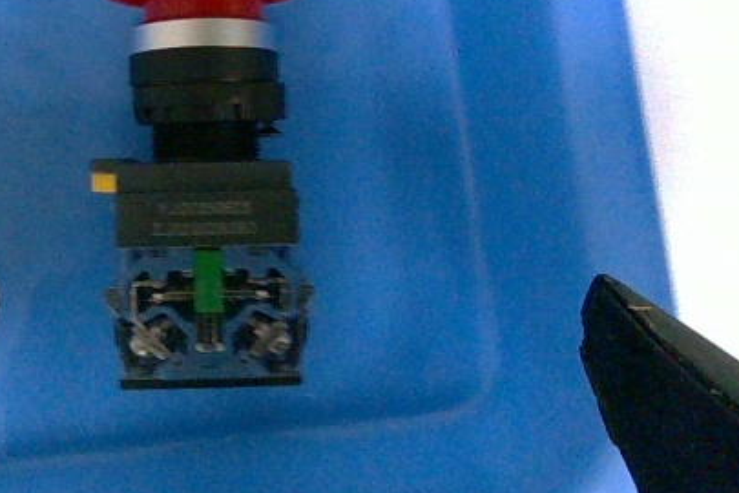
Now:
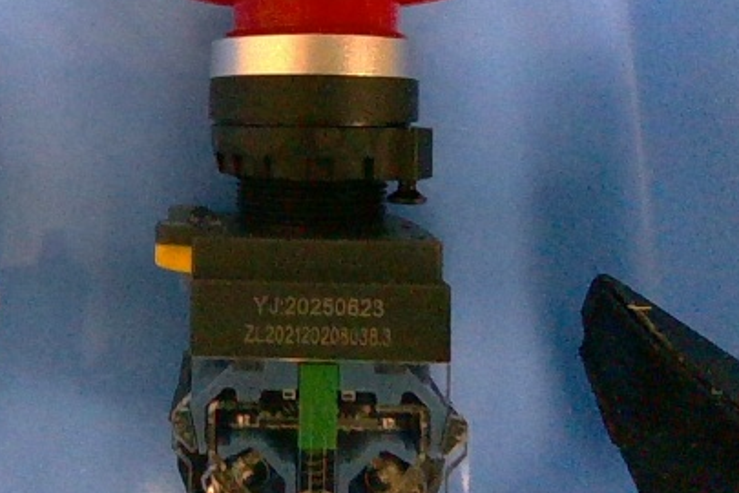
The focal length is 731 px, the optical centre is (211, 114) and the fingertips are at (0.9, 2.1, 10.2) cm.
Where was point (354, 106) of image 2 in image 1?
[226, 68]
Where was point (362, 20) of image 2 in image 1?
[233, 9]
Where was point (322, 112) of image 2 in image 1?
[204, 72]
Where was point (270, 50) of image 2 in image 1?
[168, 31]
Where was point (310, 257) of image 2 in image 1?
[198, 174]
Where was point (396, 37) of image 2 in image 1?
[259, 20]
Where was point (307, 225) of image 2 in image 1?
[199, 154]
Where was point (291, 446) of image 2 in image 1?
[191, 311]
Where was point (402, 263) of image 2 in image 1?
[263, 176]
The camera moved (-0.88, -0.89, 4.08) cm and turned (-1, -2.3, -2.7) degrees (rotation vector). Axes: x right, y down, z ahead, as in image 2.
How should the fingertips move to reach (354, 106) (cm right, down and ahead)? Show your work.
In image 1: (226, 68)
Lens distortion: small
With the camera's turn undone = (226, 68) rotated by (1, 2.3, 2.7) degrees = (258, 57)
Disparity in x = 258 - 354 = -96 px
Pixels from centre = 258 - 211 = 47 px
Depth = (focal length * move right - pixels from centre * move ahead) / disparity = (731 * (-0.88) - 47 * 4.08) / (-96) = (-643.28 - 191.76) / (-96) = -835.04 / (-96) = 8.7 cm
Right of the camera = (x - centre x) * depth / focal length = (354 - 211) * 8.7 / 731 = 1.7 cm
Down from the camera = (y - centre y) * depth / focal length = (106 - 114) * 8.7 / 731 = -0.1 cm
Offset = (right, down, depth) - fingertips = (1.7, -0.1, 8.7) - (0.9, 2.1, 10.2) = (0.8, -2.2, -1.5) cm
Is that point where the fingertips would close? no
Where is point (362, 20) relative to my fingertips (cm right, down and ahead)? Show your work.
In image 1: (233, 9)
Lens distortion: small
With the camera's turn undone = (233, 9) rotated by (1, 2.3, 2.7) degrees = (268, -2)
Disparity in x = 268 - 362 = -94 px
Pixels from centre = 268 - 211 = 57 px
Depth = (focal length * move right - pixels from centre * move ahead) / disparity = (731 * (-0.88) - 57 * 4.08) / (-94) = (-643.28 - 232.56) / (-94) = -875.84 / (-94) = 9.3 cm
Right of the camera = (x - centre x) * depth / focal length = (362 - 211) * 9.3 / 731 = 1.9 cm
Down from the camera = (y - centre y) * depth / focal length = (20 - 114) * 9.3 / 731 = -1.2 cm
Offset = (right, down, depth) - fingertips = (1.9, -1.2, 9.3) - (0.9, 2.1, 10.2) = (1.0, -3.3, -0.9) cm
Is that point where the fingertips would close? no
